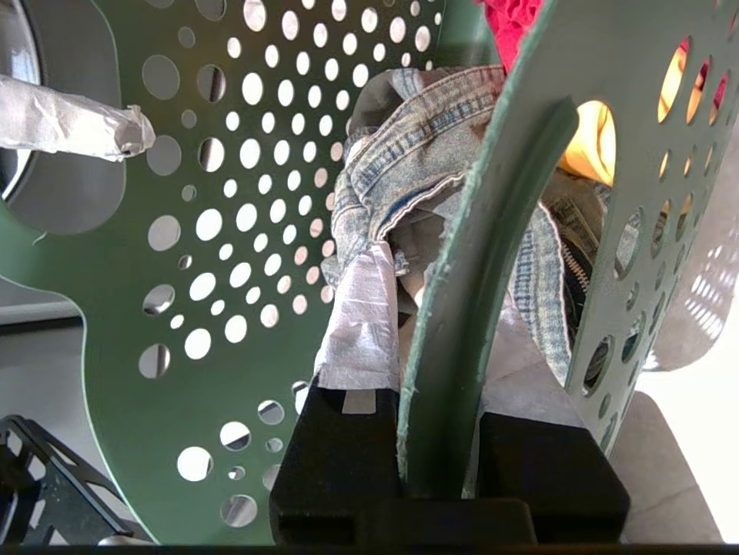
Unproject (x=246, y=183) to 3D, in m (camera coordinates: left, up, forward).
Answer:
(0.064, 0.049, 0.259)

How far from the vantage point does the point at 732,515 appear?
0.49m

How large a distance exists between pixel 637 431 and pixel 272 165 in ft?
1.66

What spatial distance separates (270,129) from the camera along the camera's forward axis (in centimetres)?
26.4

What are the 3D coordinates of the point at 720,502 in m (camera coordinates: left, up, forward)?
(-0.362, -0.233, 0.501)

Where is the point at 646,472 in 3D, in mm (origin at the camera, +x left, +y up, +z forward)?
(-306, -216, 539)

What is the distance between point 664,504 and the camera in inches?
20.82

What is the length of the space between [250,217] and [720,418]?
0.52m

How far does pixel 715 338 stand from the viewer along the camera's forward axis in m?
0.50

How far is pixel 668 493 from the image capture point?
528 mm

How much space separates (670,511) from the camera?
52.6cm

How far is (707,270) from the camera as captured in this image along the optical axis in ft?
1.68

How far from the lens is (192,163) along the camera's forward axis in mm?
234

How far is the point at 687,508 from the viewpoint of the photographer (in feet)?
1.70
